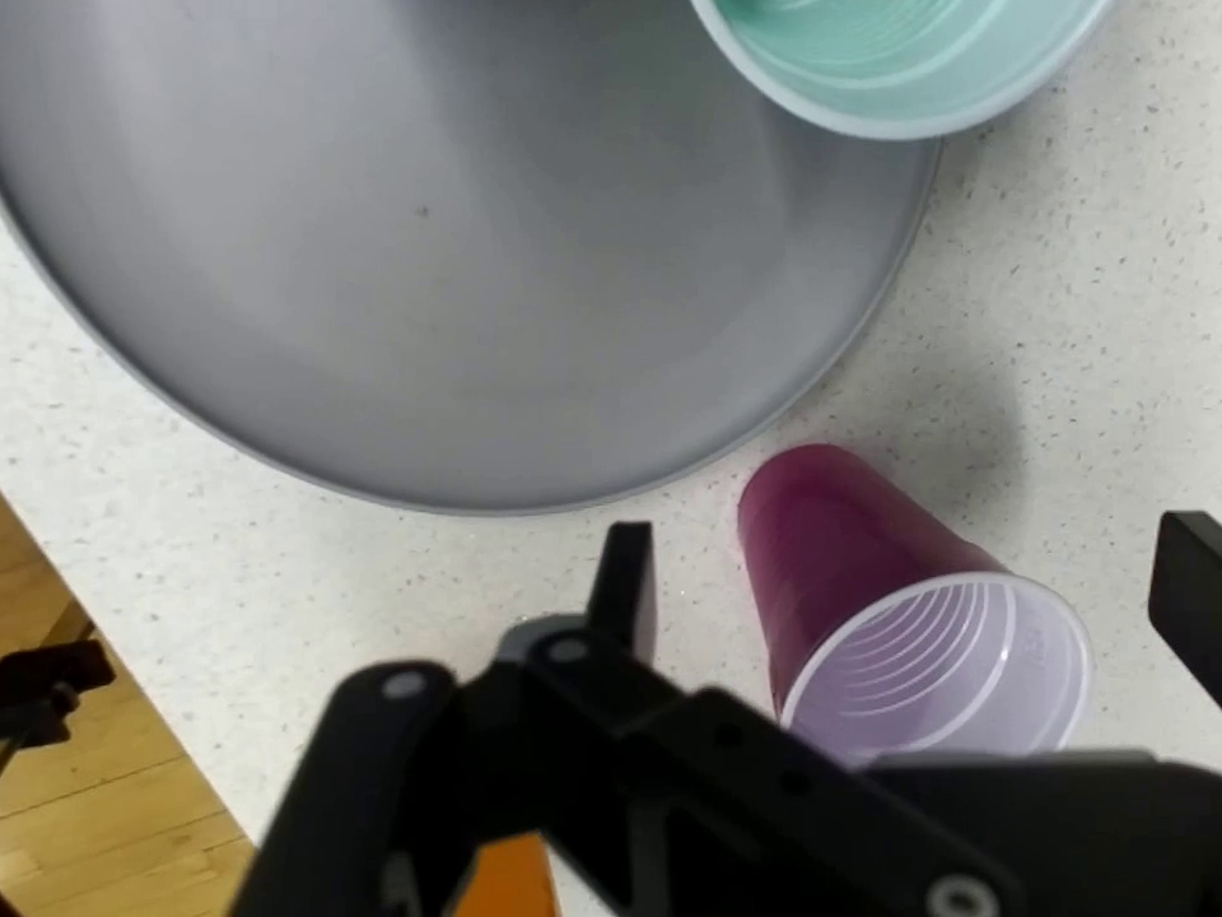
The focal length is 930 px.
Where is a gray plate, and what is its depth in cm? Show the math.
Pixel: (479, 344)
Endpoints: (29, 257), (903, 257)
Apparent size = 903 − 29 = 874 px
Real size ≈ 25.5 cm
Depth = focal length × real size ÷ apparent size = 930 × 25.5 ÷ 874 = 27.1 cm
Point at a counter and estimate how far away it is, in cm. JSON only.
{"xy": [1193, 317], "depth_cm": 36.2}
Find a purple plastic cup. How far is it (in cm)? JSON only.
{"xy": [892, 599], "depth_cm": 23.1}
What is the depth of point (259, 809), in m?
0.36
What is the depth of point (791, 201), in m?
0.30
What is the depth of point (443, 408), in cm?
30.0
